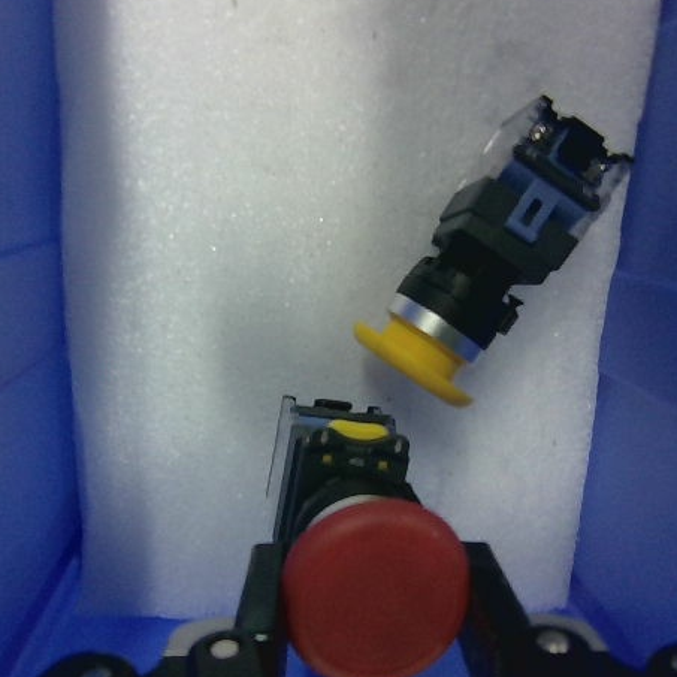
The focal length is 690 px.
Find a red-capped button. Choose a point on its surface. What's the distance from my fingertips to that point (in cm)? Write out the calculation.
Where the fingertips would meet: at (368, 587), depth ~ 16.0 cm
Red-capped button: at (375, 574), depth ~ 12.9 cm
Ahead = object depth - fingertip depth = 12.9 - 16.0 = -3.1 cm
Right of the fingertips ~ -0.1 cm
Down from the fingertips ~ -1.4 cm
Distance = sqrt(ahead**2 + right**2 + down**2) = sqrt((-3.1)**2 + (-0.1)**2 + (-1.4)**2) = 3.4 cm
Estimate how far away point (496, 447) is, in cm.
22.5
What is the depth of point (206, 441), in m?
0.216
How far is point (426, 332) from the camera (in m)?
0.181
